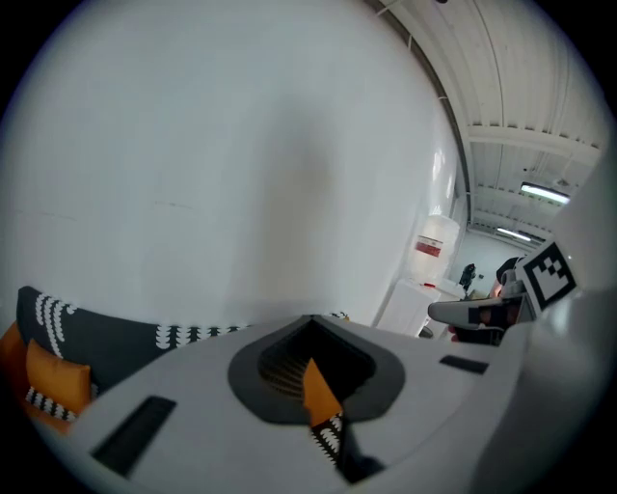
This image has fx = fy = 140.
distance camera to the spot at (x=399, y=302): 75 cm.
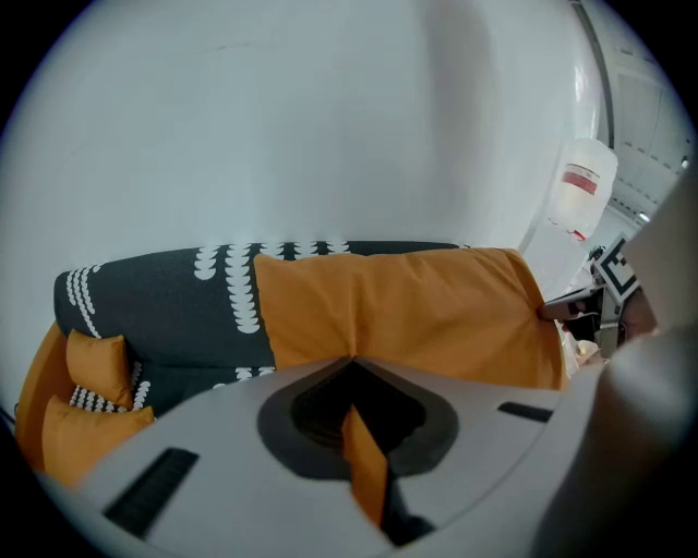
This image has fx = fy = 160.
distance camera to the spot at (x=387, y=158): 24 cm.
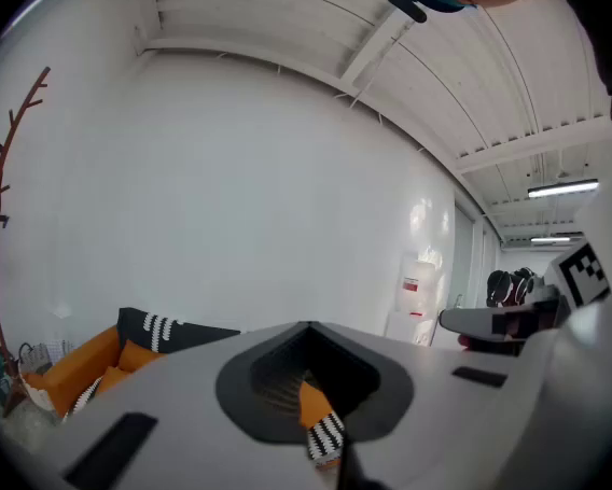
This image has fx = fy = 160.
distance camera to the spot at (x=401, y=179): 127 cm.
